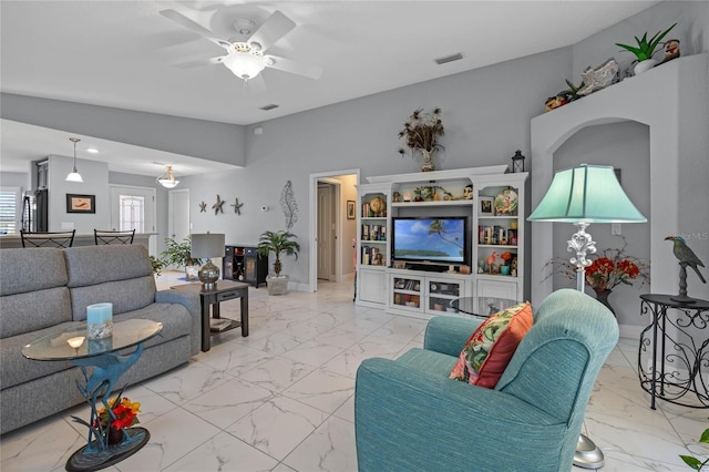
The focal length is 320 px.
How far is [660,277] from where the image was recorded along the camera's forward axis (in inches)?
103

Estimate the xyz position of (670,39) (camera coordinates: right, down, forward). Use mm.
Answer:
(2853, -1774, 2898)

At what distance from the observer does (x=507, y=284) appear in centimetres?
379

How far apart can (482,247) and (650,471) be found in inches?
105

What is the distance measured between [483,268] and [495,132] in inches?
70.3

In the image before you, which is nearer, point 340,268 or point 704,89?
point 704,89

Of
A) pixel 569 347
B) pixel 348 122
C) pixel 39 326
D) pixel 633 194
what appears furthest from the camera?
pixel 348 122

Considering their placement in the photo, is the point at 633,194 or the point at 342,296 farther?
the point at 342,296

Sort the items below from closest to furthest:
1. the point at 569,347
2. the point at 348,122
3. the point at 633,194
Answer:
the point at 569,347, the point at 633,194, the point at 348,122

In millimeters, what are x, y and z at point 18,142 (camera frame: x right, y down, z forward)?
(-5240, -1459, 5008)

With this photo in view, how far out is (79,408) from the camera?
2.18 metres

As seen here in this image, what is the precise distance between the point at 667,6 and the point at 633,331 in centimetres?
317

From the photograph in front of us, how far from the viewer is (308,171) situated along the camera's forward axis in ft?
19.6

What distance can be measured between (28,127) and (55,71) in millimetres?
1312

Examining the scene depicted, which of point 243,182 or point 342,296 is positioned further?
point 243,182

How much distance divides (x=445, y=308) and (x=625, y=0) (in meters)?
3.57

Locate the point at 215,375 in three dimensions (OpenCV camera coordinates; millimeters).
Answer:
(-1159, 1159, 2680)

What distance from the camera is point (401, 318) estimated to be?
4352 mm

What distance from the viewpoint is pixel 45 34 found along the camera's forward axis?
2918 millimetres

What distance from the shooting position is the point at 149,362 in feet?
8.23

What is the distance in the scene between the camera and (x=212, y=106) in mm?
5336

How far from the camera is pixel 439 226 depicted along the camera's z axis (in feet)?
13.9

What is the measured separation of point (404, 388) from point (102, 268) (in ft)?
9.37
